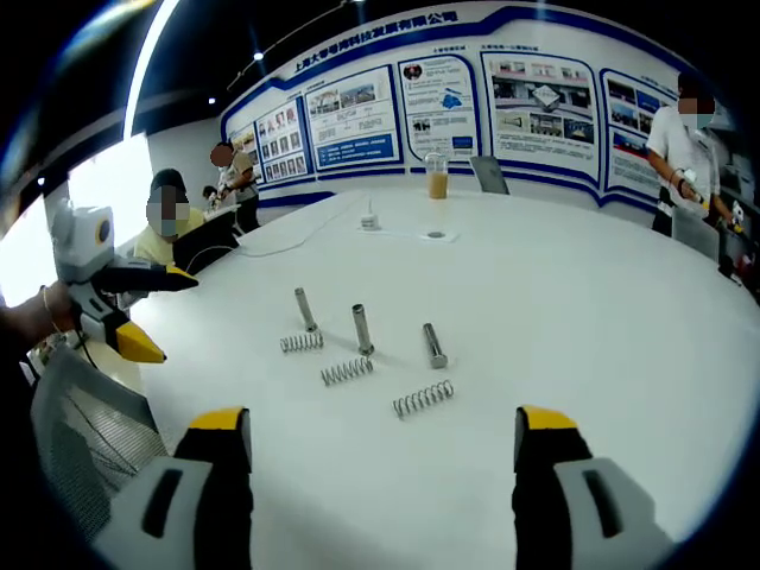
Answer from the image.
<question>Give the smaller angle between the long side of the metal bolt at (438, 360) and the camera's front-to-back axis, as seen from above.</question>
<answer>About 3 deg</answer>
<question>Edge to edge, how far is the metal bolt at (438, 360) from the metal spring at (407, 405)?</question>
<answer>About 1.7 centimeters</answer>
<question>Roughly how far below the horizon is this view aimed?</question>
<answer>About 30 deg</answer>
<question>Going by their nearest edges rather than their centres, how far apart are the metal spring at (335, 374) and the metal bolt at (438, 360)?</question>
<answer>About 5.8 centimeters</answer>
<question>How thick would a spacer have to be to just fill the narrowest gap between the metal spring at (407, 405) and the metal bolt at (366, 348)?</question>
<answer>About 6.9 centimeters</answer>
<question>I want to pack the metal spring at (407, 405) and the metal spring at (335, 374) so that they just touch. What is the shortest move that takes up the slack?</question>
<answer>About 4.5 centimeters</answer>
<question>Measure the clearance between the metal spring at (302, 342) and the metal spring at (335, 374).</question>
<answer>About 4.3 centimeters</answer>
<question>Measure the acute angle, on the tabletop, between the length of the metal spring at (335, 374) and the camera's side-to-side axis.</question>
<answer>About 17 deg</answer>
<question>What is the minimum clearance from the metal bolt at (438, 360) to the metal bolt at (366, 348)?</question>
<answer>About 5.6 centimeters</answer>
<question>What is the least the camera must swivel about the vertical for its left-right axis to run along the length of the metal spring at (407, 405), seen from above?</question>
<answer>About 20 deg</answer>
